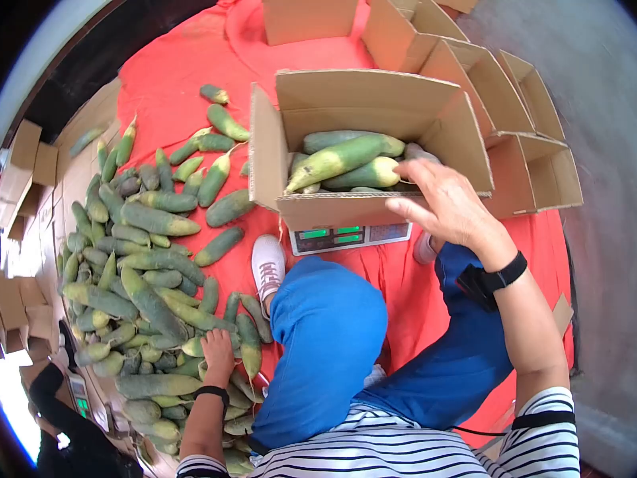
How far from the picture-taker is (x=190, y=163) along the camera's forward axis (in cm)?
66.4

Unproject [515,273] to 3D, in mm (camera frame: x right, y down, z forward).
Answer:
(217, 37, 205)

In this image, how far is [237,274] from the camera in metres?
0.68

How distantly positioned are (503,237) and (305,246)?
0.48m

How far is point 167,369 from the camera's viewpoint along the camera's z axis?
0.56m

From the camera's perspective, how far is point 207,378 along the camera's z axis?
41.7 cm

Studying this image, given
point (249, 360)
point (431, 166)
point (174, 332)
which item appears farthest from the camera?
point (249, 360)

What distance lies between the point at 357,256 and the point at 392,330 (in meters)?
0.24

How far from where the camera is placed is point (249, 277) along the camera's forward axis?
67.0 cm

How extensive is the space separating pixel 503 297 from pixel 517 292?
0.061 feet

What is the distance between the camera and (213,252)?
0.63m

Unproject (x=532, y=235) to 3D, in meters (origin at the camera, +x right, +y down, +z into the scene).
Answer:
(0.798, -0.022, 0.658)

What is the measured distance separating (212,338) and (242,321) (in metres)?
0.12

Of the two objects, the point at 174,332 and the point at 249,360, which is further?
the point at 249,360

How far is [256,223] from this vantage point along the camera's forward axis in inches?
26.56

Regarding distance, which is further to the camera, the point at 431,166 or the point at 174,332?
the point at 174,332

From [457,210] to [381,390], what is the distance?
353mm

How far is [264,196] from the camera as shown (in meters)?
0.31

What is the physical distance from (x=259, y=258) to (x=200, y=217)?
23.8 centimetres

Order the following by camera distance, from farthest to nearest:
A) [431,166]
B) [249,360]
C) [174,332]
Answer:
[249,360]
[174,332]
[431,166]

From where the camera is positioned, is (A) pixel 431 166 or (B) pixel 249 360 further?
(B) pixel 249 360

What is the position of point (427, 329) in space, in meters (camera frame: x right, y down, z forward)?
(0.302, 0.253, 0.606)

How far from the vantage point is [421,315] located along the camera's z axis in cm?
62.6
